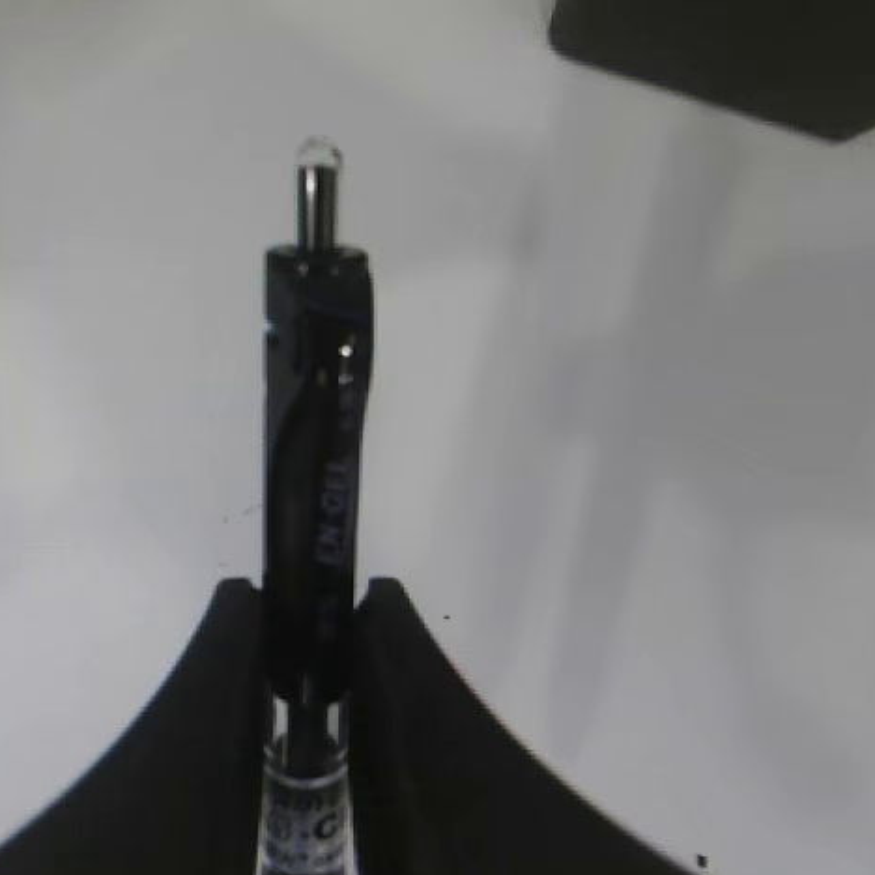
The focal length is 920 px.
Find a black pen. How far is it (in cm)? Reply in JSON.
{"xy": [318, 279], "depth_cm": 9.7}
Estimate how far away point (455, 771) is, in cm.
7.5
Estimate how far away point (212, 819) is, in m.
0.069
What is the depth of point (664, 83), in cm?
20.2
